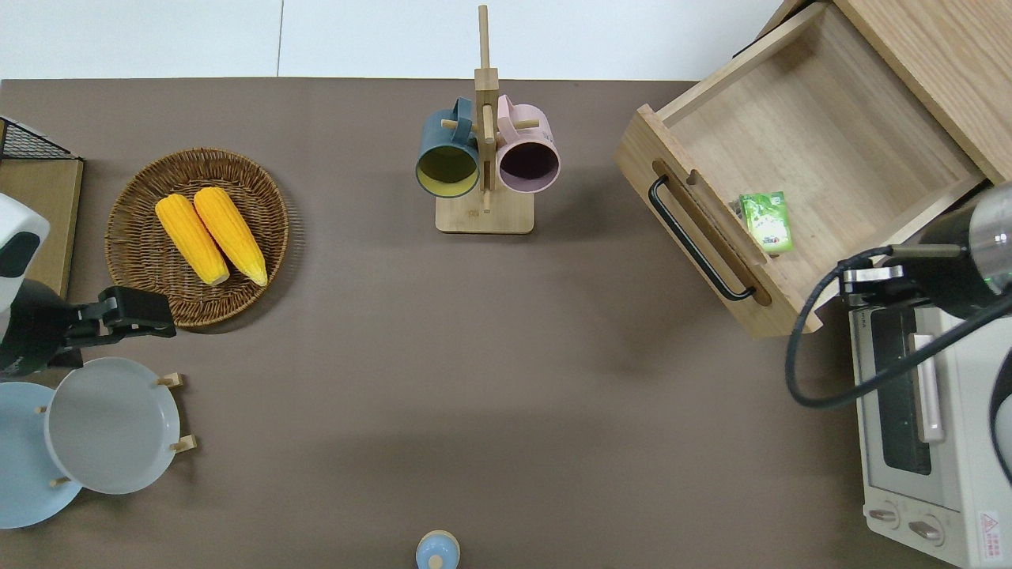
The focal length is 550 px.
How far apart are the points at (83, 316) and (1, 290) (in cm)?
8.7
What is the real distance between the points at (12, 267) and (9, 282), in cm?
1.0
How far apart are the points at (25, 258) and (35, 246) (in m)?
0.009
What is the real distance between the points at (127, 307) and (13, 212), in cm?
10.8
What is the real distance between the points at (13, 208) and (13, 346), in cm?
9.4
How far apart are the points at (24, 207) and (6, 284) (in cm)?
5.0
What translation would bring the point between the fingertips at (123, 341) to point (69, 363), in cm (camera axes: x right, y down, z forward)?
-3.6, 1.8, -1.9
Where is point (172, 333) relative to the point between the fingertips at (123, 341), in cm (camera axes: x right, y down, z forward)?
4.8, -0.8, -0.3
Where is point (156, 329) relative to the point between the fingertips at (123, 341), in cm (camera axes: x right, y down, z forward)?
4.8, -1.4, -2.6
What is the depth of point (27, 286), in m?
0.386
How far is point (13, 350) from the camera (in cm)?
36.8
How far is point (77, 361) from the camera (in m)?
0.512
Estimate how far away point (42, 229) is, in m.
0.354
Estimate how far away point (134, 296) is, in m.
0.441
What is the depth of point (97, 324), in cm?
43.1
